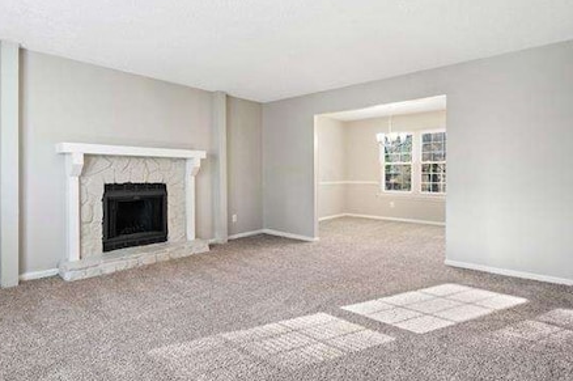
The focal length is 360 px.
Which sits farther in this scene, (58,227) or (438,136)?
(438,136)

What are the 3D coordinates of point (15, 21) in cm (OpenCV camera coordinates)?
(-235, -146, 271)

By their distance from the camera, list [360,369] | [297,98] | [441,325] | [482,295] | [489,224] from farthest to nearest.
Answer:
[297,98] > [489,224] > [482,295] > [441,325] > [360,369]

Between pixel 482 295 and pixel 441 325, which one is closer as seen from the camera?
pixel 441 325

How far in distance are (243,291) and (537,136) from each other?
3381mm

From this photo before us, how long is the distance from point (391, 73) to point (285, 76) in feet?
4.50

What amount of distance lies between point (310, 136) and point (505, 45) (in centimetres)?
281

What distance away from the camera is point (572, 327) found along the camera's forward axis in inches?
116

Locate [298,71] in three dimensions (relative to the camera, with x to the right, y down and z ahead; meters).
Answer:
(0.14, -1.54, 4.56)

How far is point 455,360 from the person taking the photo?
236 cm

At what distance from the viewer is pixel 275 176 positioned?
254 inches

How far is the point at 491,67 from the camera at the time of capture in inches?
167

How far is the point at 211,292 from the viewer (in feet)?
11.1

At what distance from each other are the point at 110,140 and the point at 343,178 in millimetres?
6424

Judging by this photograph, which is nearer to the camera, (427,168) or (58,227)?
(58,227)

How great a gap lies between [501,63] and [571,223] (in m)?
1.76

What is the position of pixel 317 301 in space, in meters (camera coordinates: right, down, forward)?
(0.24, 0.95, 3.27)

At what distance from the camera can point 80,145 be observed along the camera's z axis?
12.1 ft

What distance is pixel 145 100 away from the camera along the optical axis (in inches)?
180

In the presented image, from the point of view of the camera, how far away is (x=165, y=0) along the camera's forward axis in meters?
2.51

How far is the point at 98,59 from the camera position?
3782 millimetres

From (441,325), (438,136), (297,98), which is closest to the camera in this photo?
(441,325)

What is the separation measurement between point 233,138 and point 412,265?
3.27 meters
